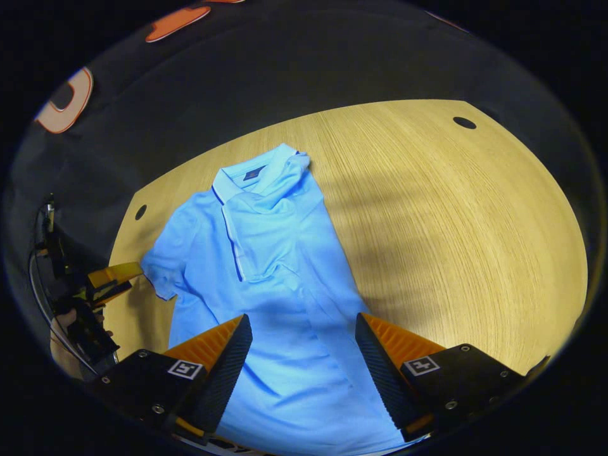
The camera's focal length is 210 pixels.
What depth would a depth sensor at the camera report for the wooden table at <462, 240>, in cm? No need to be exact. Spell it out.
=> Nineteen centimetres
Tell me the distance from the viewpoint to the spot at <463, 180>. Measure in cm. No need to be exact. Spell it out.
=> Twenty-two centimetres
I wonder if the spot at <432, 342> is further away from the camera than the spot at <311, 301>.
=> Nope
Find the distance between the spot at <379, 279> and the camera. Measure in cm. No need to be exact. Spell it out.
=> Twenty centimetres
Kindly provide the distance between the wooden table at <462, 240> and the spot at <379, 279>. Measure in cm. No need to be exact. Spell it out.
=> Twelve centimetres
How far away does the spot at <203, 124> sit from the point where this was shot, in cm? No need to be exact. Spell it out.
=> Thirty-eight centimetres
